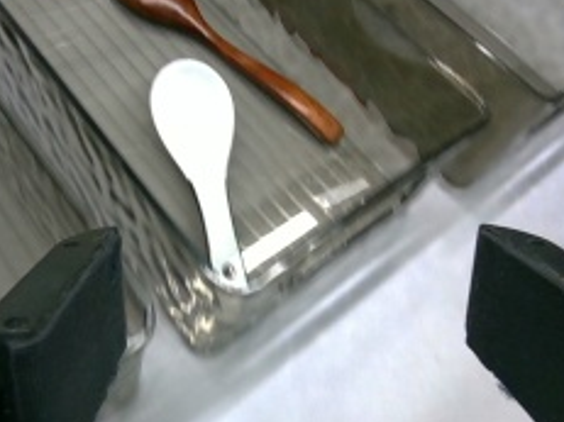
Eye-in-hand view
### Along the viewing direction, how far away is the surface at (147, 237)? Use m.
Close to 0.19 m.

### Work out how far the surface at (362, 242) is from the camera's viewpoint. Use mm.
Approximately 279 mm.

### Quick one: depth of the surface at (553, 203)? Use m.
It's 0.33 m away.

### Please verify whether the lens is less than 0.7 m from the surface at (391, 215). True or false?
True

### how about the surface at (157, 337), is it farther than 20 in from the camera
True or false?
False

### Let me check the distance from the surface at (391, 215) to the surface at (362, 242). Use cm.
approx 3 cm

